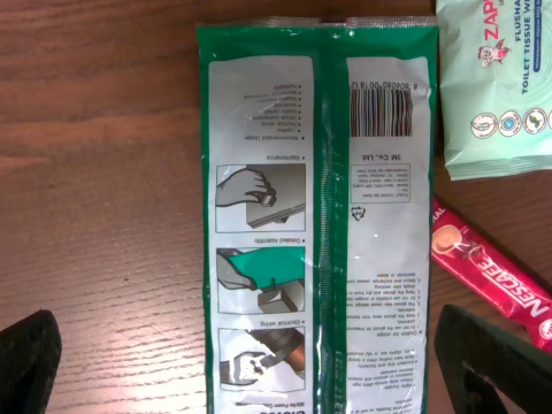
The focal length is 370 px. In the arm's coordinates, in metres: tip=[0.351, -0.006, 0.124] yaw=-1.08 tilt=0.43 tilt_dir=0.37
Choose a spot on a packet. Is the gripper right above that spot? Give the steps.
Packet: pixel (508, 39)
Going straight down, the gripper lands at: (228, 265)
Offset right in the image ≈ 0.151 m
Offset up in the image ≈ 0.126 m
Image right, in the arm's axes = (cos(yaw), sin(yaw)) = (cos(-1.08), sin(-1.08)) = (0.471, -0.882)
Image up, in the arm's axes = (-sin(yaw), cos(yaw)) = (0.882, 0.471)
Move = offset right × image right + offset up × image up = 0.151 × (0.471, -0.882) + 0.126 × (0.882, 0.471) = (0.182, -0.074) m
New position = tip + move = (0.351, -0.006) + (0.182, -0.074) = (0.533, -0.080) m
Length of the move = √(0.182² + (-0.074)²) = 0.196 m
Lined up (within 0.02 m)? 0.196 ≥ 0.02, so no
